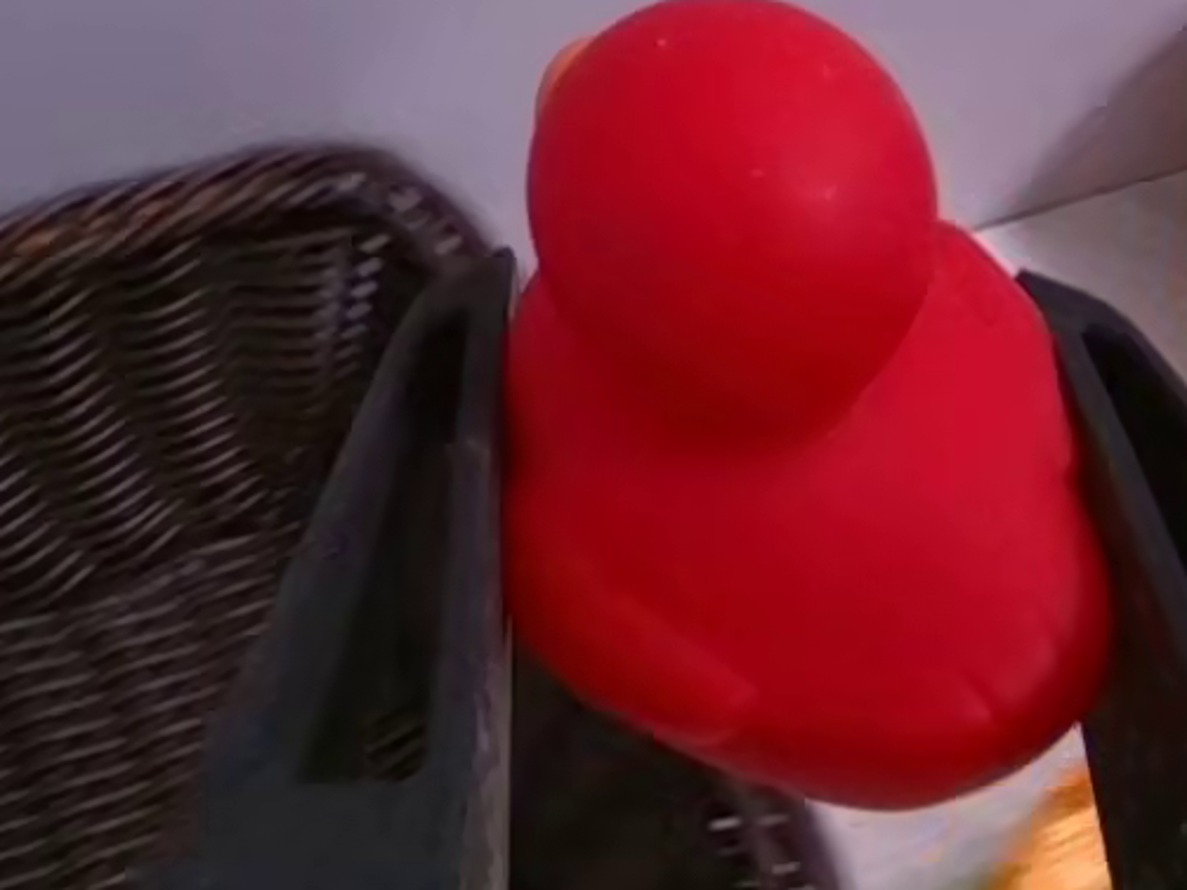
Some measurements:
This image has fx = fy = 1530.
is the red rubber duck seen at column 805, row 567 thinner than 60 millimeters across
Yes
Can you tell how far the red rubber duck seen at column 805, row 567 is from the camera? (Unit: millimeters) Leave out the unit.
106
